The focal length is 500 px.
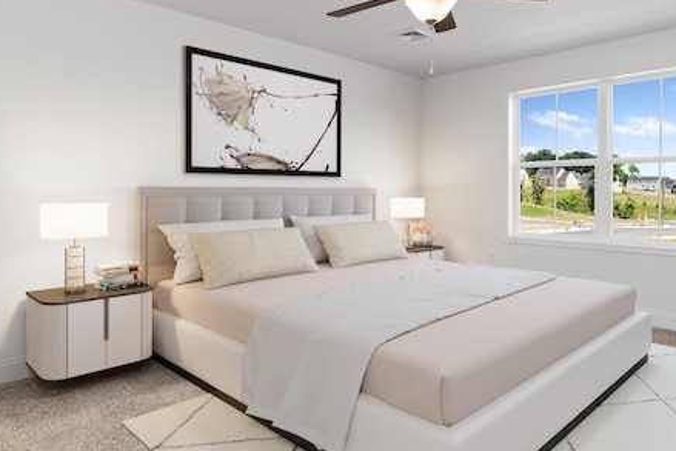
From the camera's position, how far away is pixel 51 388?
3209mm

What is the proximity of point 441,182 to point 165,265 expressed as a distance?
128 inches

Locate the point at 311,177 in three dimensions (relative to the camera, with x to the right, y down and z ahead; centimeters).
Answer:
(-24, -47, 486)

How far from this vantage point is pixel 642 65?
4141 millimetres

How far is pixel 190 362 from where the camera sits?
10.6 ft

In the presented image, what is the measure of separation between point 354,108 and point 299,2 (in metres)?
1.77

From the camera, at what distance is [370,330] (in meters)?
2.26

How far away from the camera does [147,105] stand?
3770 mm

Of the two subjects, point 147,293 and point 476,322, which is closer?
point 476,322

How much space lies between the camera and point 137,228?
3741 mm

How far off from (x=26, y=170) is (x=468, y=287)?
9.42 feet

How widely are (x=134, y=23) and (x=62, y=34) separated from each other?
1.64ft

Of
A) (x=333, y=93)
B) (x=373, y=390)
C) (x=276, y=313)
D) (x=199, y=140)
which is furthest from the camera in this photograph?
(x=333, y=93)

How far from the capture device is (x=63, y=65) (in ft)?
11.1

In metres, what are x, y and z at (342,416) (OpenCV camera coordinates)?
(0.02, 0.78, 2.13)

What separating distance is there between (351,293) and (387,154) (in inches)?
115

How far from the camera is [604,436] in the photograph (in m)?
2.48

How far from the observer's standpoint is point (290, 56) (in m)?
4.59

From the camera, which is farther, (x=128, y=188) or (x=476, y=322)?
(x=128, y=188)

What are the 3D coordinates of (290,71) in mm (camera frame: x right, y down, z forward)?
(-433, -1422, 4570)

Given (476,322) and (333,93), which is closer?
(476,322)

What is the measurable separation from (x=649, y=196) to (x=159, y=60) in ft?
14.2

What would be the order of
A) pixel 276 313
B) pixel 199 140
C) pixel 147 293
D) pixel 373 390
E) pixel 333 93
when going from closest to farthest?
pixel 373 390
pixel 276 313
pixel 147 293
pixel 199 140
pixel 333 93
